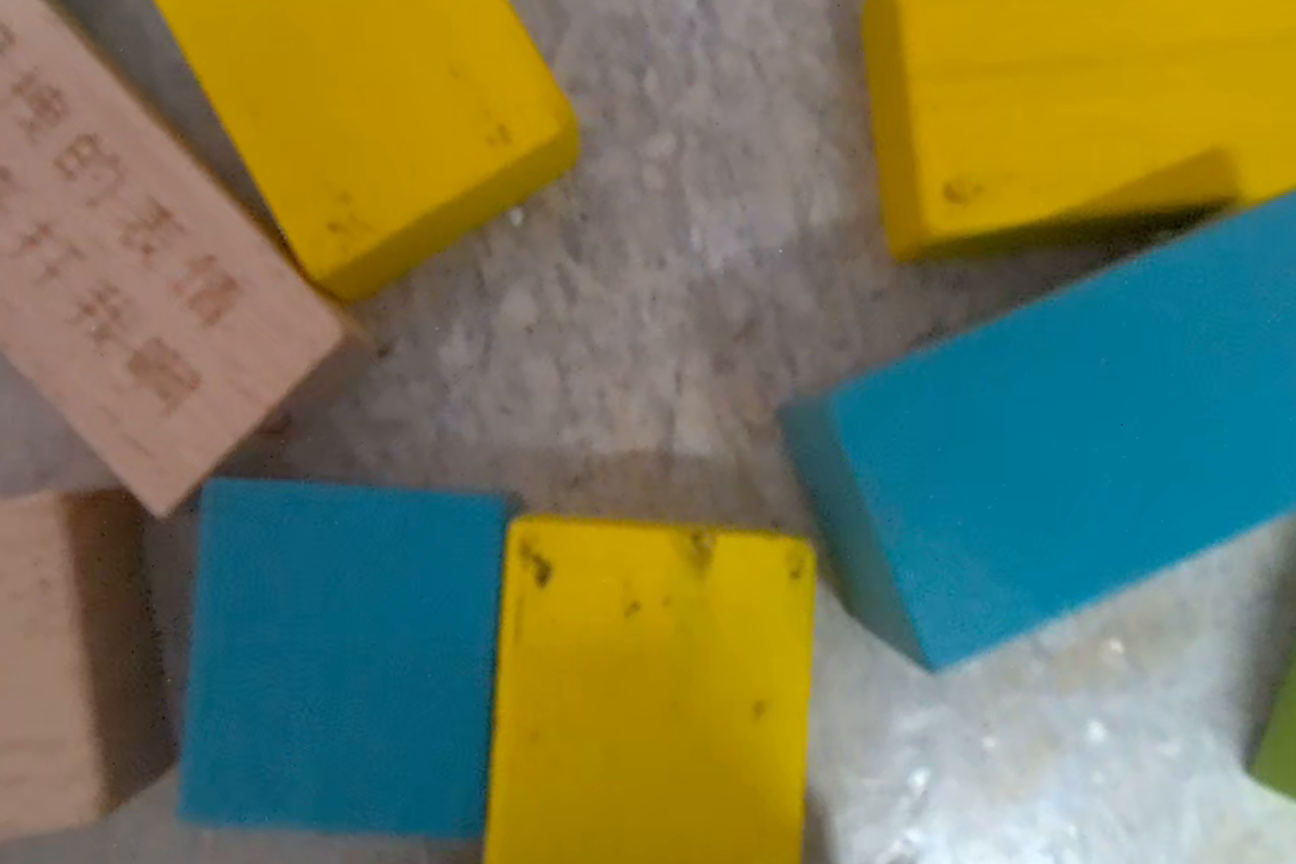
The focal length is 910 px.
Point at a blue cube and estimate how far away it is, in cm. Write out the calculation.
Position in the image: (338, 656)
Edge pixels: (189, 647), (493, 670)
Span in the image = sqrt((493 - 189)**2 + (670 - 647)**2) = 305 px
True span ~ 2.8 cm
Distance = focal length * true span / span in the image = 910 * 2.8 / 305 = 8.4 cm
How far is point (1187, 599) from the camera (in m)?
0.10
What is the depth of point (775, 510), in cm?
10.2
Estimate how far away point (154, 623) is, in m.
0.10
